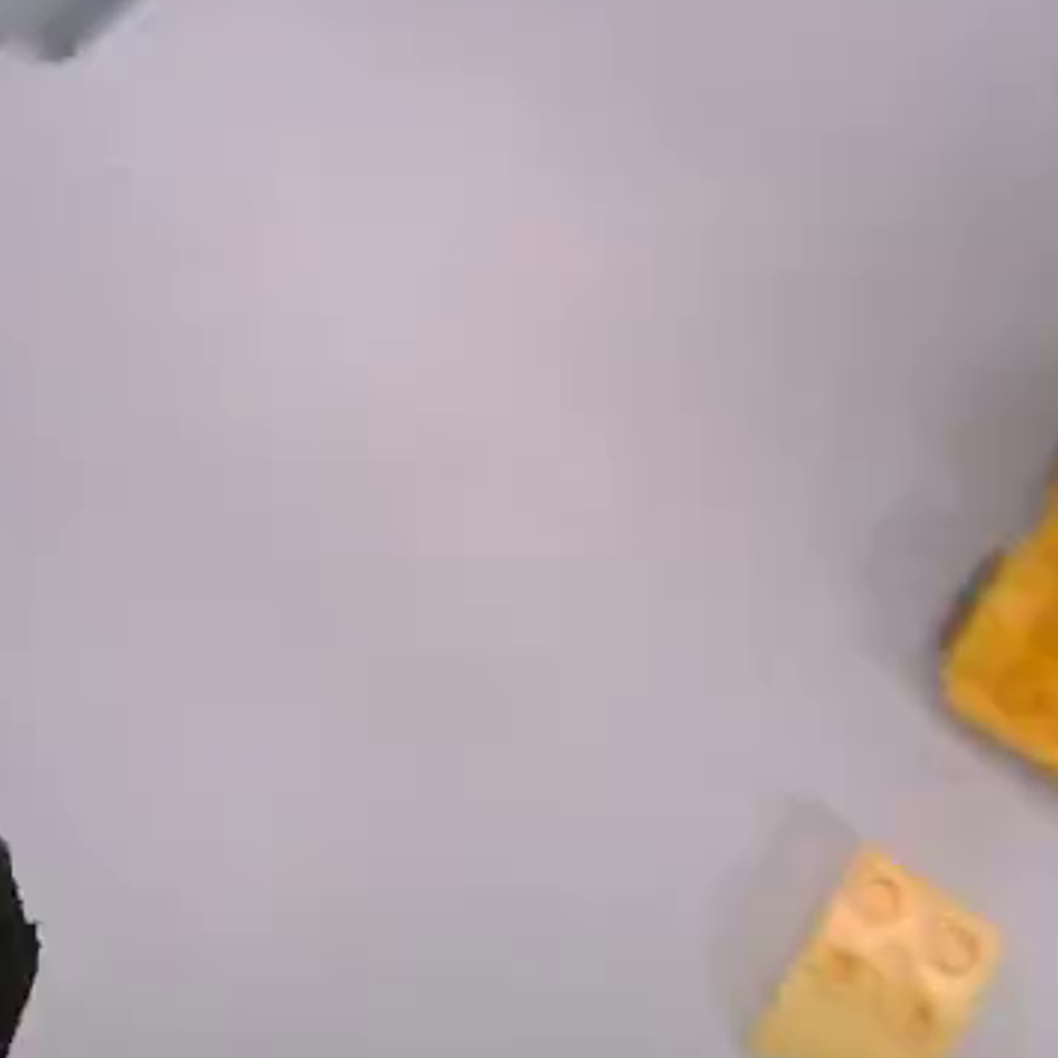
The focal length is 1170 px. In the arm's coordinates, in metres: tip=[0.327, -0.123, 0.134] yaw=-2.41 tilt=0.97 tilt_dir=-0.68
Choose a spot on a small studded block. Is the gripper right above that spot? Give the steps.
Small studded block: pixel (884, 997)
Spot straight below the gripper: (764, 1009)
Error right in the image ≈ 0.023 m
Error up in the image ≈ 0.001 m
Image right, in the arm's axes = (cos(yaw), sin(yaw)) = (cos(-2.41), sin(-2.41)) = (-0.744, -0.668)
Image up, in the arm's axes = (-sin(yaw), cos(yaw)) = (0.668, -0.744)
Move = error right × image right + error up × image up = 0.023 × (-0.744, -0.668) + 0.001 × (0.668, -0.744) = (-0.016, -0.016) m
New position = tip + move = (0.327, -0.123) + (-0.016, -0.016) = (0.311, -0.139) m
Length of the move = √((-0.016)² + (-0.016)²) = 0.023 m
Lined up (within 0.02 m)? 0.023 ≥ 0.02, so no
